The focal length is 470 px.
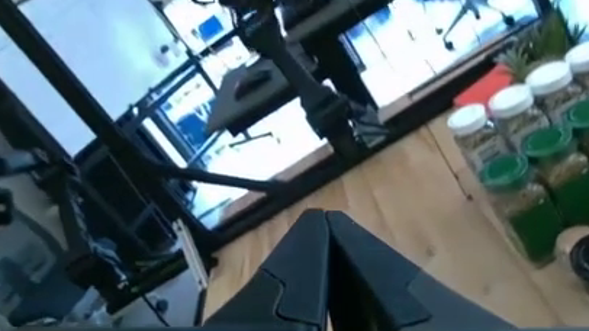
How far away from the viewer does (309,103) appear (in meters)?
0.911

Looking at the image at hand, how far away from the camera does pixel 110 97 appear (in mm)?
3100

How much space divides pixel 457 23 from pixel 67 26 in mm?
2565

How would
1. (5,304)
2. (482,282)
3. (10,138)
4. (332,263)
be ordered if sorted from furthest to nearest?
(10,138)
(5,304)
(482,282)
(332,263)

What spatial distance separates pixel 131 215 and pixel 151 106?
0.798m

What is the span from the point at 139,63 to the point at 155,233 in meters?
1.181

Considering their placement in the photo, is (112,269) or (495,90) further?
(112,269)

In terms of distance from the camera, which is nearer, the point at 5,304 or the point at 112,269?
the point at 112,269

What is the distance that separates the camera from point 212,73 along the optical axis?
138.29 inches

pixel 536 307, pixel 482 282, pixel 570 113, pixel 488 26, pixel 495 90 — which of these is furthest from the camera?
pixel 488 26

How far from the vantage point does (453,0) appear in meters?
3.074

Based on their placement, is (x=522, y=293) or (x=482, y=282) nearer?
(x=522, y=293)

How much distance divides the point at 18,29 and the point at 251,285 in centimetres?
88.9

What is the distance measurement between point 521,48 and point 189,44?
3.029 meters

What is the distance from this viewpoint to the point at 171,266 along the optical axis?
1026 millimetres

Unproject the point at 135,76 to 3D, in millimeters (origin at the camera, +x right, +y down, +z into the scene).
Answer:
(-1105, -622, 3207)

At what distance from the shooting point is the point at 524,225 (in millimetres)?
437

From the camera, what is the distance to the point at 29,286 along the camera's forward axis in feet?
7.672

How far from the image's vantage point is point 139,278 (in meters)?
1.052

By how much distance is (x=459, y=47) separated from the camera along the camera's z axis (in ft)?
10.274

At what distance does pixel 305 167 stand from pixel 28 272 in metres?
2.048

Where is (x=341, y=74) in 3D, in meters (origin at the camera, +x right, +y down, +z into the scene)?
(0.119, -0.231, 1.190)

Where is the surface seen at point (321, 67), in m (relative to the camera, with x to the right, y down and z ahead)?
(0.067, -0.248, 1.179)
